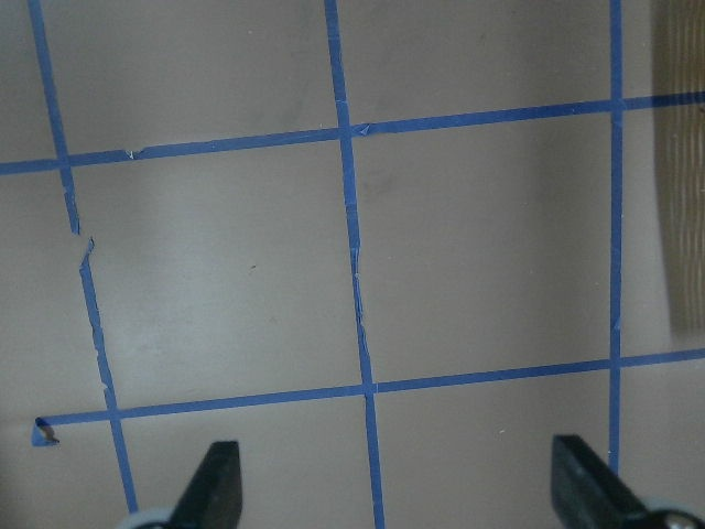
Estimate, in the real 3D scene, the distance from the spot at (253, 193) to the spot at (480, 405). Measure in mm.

295 mm

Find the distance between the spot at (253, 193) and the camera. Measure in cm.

45.2 cm

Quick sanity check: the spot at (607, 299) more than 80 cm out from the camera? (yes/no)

no

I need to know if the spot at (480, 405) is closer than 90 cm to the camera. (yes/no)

yes

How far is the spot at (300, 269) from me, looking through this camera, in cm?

46.7 cm

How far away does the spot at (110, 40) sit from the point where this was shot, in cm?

42.2 cm

